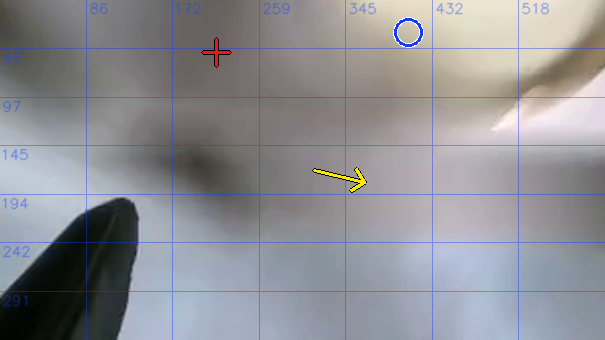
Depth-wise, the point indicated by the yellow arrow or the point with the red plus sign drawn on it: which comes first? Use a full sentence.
Of the point indicated by the yellow arrow and the point with the red plus sign drawn on it, the lower depth value goes to the point with the red plus sign drawn on it.
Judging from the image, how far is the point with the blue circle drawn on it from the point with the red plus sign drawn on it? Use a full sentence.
Between the point with the blue circle drawn on it and the point with the red plus sign drawn on it, the distance is 4.1 inches.
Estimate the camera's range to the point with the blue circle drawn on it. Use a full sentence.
The camera depth at the point with the blue circle drawn on it is 13.7 inches.
